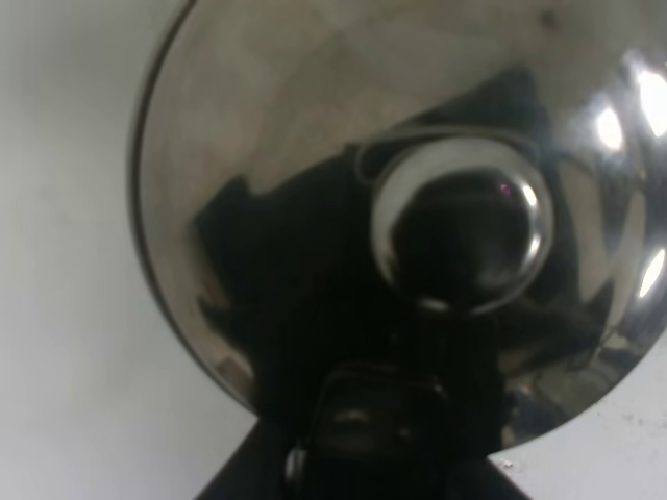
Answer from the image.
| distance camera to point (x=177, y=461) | 214 mm. |
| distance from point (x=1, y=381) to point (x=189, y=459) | 66 mm. |
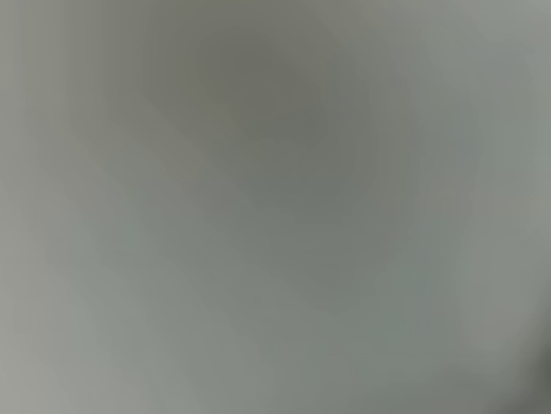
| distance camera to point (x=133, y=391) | 443 mm. |
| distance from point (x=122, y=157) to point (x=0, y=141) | 46 mm. |
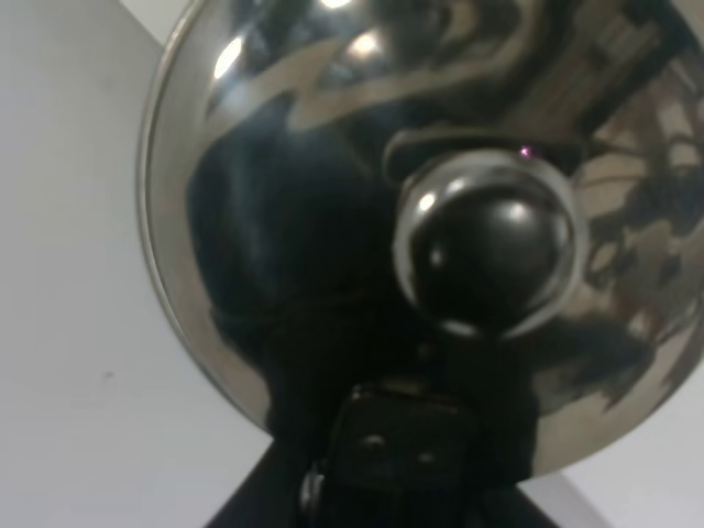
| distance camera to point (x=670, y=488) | 320 mm. |
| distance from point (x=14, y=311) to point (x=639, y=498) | 317 mm. |
